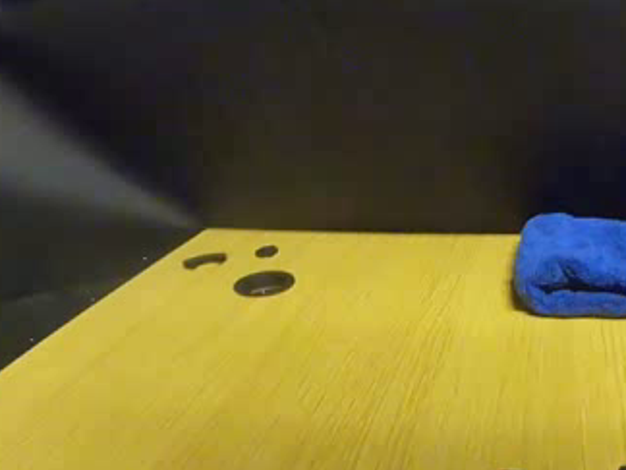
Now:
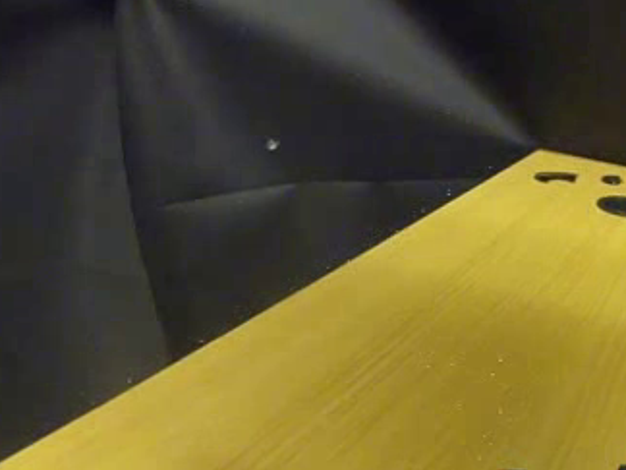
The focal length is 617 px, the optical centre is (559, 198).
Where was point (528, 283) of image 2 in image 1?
[115, 404]
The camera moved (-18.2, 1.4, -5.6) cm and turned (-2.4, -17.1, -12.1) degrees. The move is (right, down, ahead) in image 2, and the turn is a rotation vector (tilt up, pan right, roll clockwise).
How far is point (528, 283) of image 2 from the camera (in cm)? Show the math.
Match in image 1: (115, 404)
Lens distortion: too large to triangulate
Estimated depth ≈ 43.3 cm
